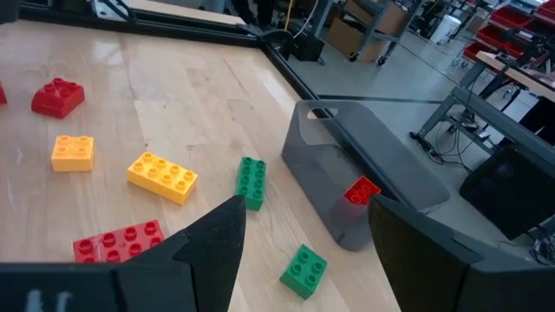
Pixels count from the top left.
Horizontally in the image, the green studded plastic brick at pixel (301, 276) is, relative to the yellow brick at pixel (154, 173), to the right.
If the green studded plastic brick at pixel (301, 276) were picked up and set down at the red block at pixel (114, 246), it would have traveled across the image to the left.
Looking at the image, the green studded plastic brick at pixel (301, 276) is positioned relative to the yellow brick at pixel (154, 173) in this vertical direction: down.
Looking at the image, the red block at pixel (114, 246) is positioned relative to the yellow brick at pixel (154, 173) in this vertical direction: down.
